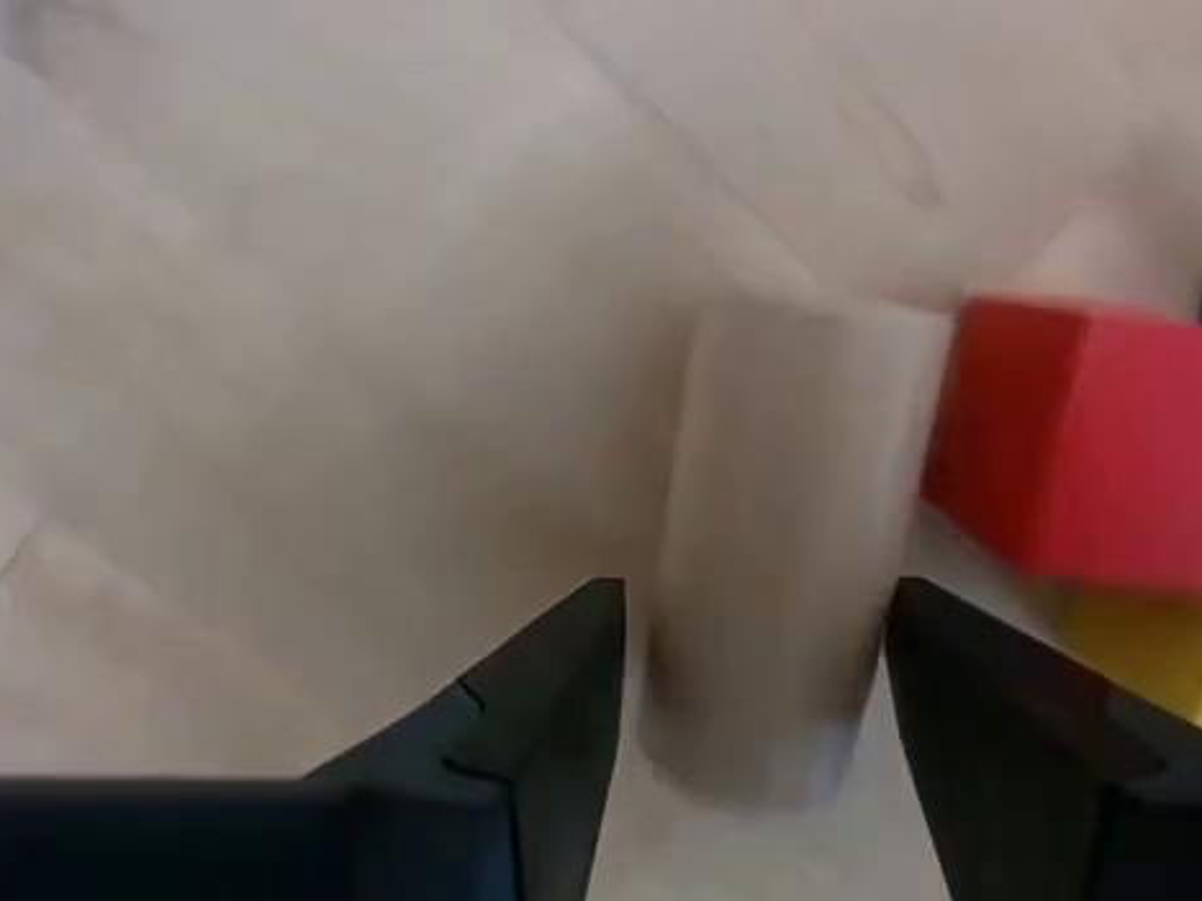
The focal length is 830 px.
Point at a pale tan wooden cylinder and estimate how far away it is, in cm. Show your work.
Position in the image: (782, 524)
Edge pixels: (729, 801), (825, 317)
Size in pixels = √((825 - 729)² + (801 - 317)²) = 493 px
Actual size ≈ 5.7 cm
Distance from the camera = focal length × actual size / size in pixels = 830 × 5.7 / 493 = 9.6 cm
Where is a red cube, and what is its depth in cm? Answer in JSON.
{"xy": [1126, 442], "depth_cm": 8.9}
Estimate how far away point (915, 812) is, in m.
0.133
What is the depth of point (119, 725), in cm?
12.1
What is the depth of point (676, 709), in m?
0.101
